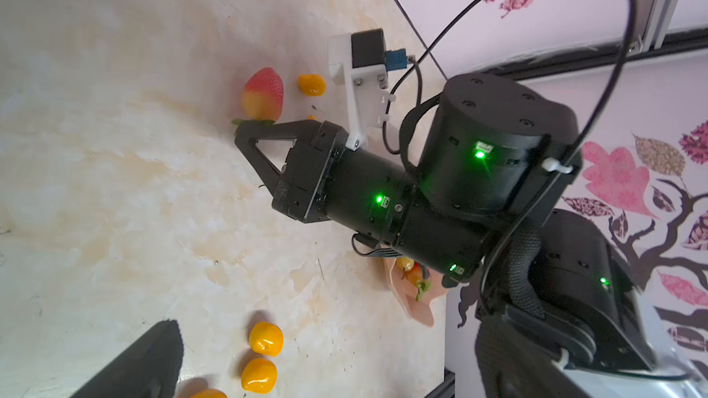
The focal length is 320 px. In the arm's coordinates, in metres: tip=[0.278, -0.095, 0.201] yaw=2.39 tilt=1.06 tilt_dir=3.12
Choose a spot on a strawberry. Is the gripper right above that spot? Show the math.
Strawberry: at (262, 92)
Where the gripper would land: (99, 272)
Gap right in the image ≈ 0.098 m
Gap up in the image ≈ 0.135 m
Image right, in the arm's axes = (cos(yaw), sin(yaw)) = (cos(2.39), sin(2.39)) = (-0.731, 0.683)
Image up, in the arm's axes = (-sin(yaw), cos(yaw)) = (-0.683, -0.731)
Move = gap right × image right + gap up × image up = 0.098 × (-0.731, 0.683) + 0.135 × (-0.683, -0.731) = (-0.164, -0.032) m
Goal = tip + move = (0.278, -0.095) + (-0.164, -0.032) = (0.114, -0.127) m
Distance to move = √((-0.164)² + (-0.032)²) = 0.167 m
Lined up (within 0.02 m)? 0.167 ≥ 0.02, so no
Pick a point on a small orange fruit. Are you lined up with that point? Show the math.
Small orange fruit: at (312, 84)
Where the gripper would land: (99, 272)
Gap right in the image ≈ 0.191 m
Gap up in the image ≈ 0.175 m
Image right, in the arm's axes = (cos(yaw), sin(yaw)) = (cos(2.39), sin(2.39)) = (-0.731, 0.683)
Image up, in the arm's axes = (-sin(yaw), cos(yaw)) = (-0.683, -0.731)
Move = gap right × image right + gap up × image up = 0.191 × (-0.731, 0.683) + 0.175 × (-0.683, -0.731) = (-0.259, 0.003) m
Goal = tip + move = (0.278, -0.095) + (-0.259, 0.003) = (0.019, -0.092) m
Distance to move = √((-0.259)² + 0.003²) = 0.259 m
Lined up (within 0.02 m)? 0.259 ≥ 0.02, so no
